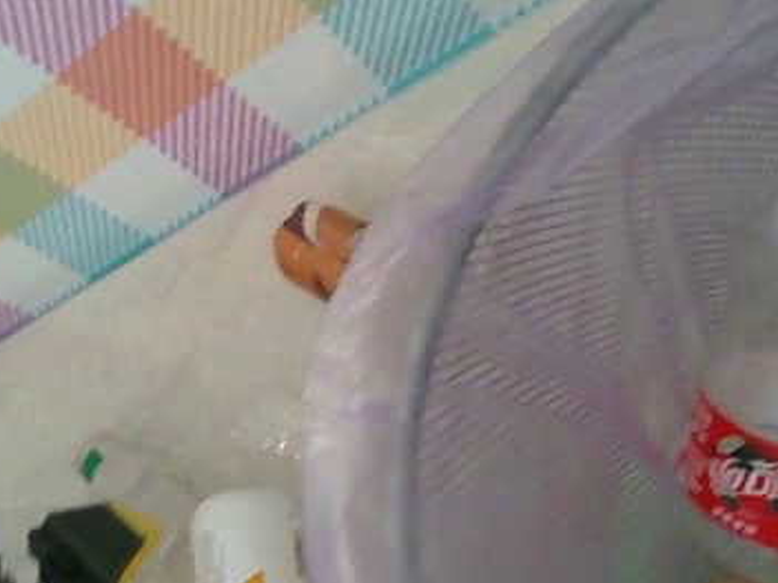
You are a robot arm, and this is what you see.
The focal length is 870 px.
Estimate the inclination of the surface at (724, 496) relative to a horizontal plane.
38 deg
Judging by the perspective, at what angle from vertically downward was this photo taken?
42 deg
